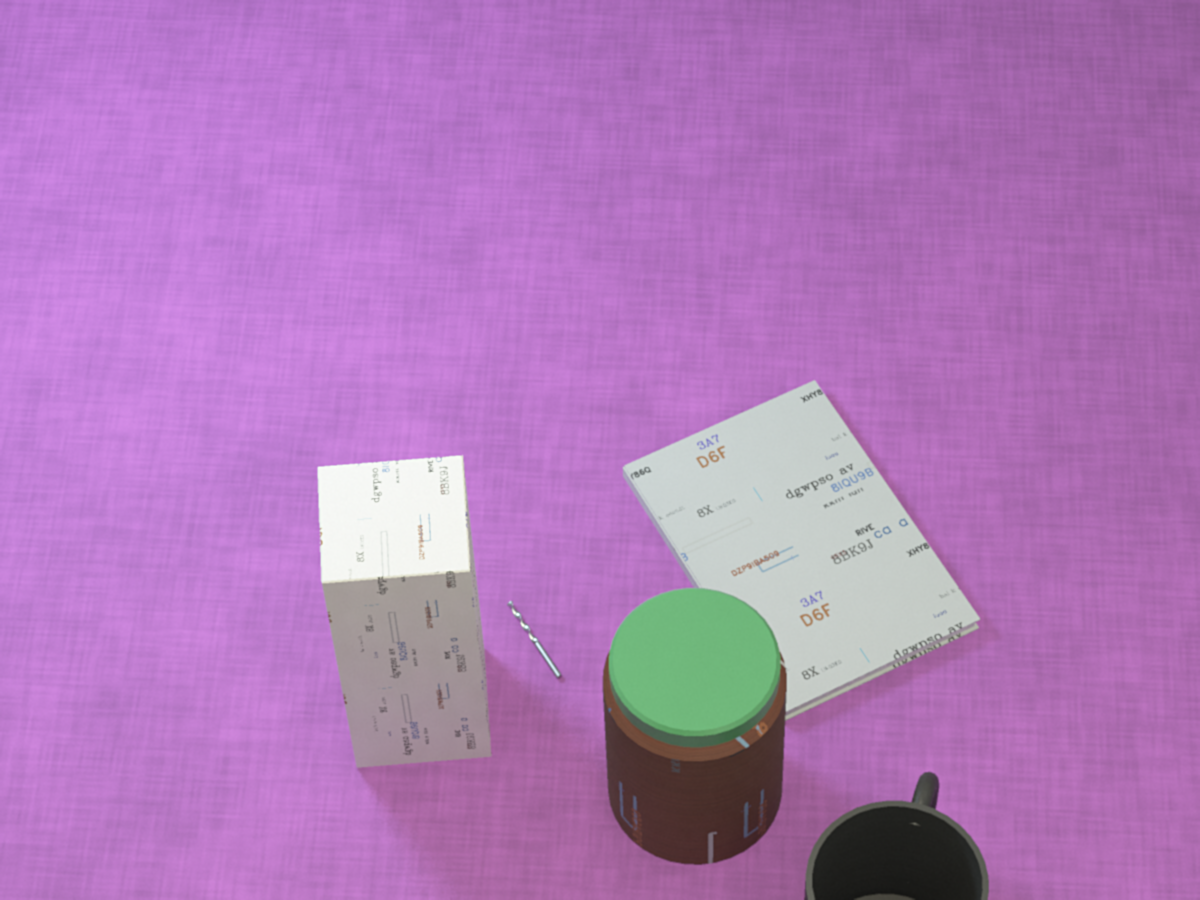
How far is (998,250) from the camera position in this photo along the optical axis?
182.4 cm

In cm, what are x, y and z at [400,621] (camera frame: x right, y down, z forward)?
(-9.6, 8.3, 152.8)

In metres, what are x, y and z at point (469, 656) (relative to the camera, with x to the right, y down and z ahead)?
(-0.064, 0.102, 1.560)

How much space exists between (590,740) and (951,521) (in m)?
0.24

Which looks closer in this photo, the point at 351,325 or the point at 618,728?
the point at 618,728

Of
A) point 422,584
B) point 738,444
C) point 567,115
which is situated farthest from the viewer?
point 567,115

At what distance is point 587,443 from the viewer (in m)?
1.76

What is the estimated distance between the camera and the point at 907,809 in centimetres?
151.5

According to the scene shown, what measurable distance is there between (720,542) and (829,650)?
0.289 ft

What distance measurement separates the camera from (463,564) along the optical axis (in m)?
1.50

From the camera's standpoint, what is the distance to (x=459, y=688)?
1.58m

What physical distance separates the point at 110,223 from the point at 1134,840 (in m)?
0.69

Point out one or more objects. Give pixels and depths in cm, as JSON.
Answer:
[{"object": "jar", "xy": [694, 726], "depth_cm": 149.9}, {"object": "book", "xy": [803, 543], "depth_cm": 170.4}]

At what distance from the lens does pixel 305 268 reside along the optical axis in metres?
1.83

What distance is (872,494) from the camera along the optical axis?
172.0 centimetres

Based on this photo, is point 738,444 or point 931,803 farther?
point 738,444

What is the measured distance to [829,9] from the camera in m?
1.93

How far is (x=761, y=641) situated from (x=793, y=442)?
23.8 centimetres
